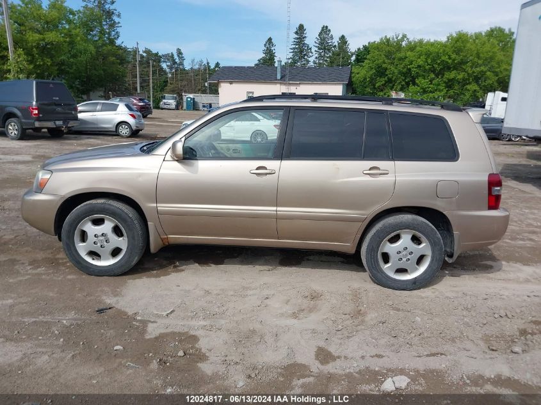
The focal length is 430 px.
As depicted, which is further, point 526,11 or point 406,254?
point 526,11

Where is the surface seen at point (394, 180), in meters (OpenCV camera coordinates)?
(1.18, -0.21, 4.12)

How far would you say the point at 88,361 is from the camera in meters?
3.09

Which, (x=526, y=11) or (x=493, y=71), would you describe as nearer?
(x=526, y=11)

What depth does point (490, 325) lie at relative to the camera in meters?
3.71

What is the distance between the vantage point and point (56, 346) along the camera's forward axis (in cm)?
325

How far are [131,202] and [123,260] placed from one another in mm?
595

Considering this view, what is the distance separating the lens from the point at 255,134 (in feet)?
14.4

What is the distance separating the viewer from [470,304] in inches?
161

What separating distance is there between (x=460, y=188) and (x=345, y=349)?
192 centimetres

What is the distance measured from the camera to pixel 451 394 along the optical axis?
2.84 metres

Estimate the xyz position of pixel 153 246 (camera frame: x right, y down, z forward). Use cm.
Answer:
(-119, 45, 444)

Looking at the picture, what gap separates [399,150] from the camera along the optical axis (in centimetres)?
422

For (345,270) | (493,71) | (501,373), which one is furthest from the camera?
(493,71)

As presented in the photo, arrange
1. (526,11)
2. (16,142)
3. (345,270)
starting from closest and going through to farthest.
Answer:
(345,270) → (526,11) → (16,142)

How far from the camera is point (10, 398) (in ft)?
8.78

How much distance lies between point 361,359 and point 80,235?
117 inches

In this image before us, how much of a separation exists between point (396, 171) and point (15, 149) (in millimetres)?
12966

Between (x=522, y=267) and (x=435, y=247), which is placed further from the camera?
(x=522, y=267)

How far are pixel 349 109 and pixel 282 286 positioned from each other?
6.21 feet

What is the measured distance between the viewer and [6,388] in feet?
9.12

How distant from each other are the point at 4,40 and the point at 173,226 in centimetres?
3182

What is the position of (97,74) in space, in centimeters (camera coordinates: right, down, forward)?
(-1659, -1229, 4162)
